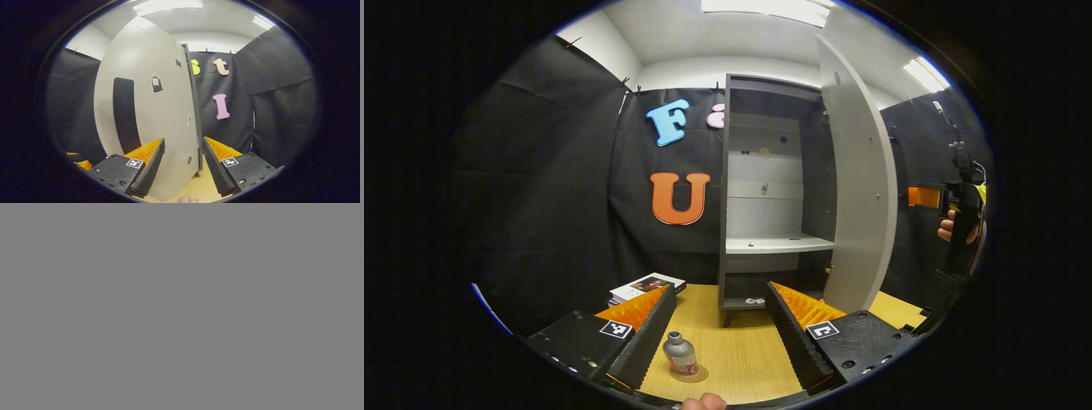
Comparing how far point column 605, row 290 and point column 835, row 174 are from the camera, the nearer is point column 835, row 174.
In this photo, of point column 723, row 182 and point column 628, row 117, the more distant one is point column 628, row 117.
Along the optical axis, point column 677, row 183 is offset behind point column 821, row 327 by 0.791 meters.
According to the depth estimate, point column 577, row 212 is 0.612 meters from the camera.
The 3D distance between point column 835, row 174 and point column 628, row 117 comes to 1.108 meters.
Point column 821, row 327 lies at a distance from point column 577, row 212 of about 0.901 meters.
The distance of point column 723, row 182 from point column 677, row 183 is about 0.470 meters.
